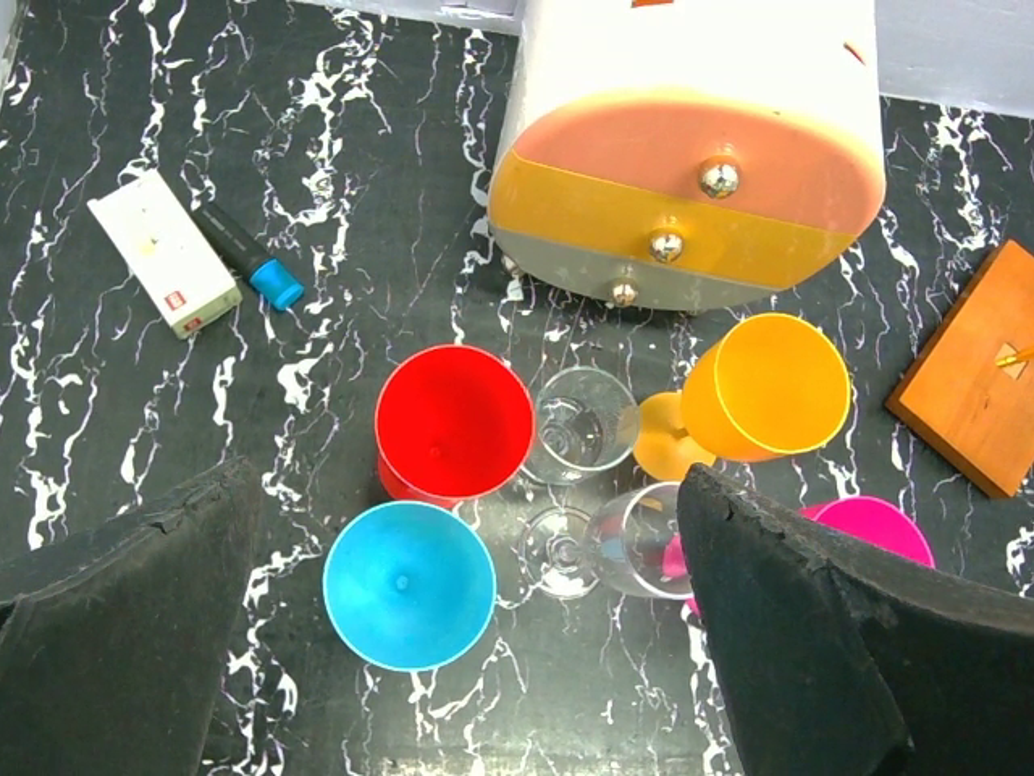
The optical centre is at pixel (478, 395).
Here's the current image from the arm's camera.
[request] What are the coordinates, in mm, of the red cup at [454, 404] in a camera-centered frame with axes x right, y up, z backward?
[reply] (-15, -6, -429)
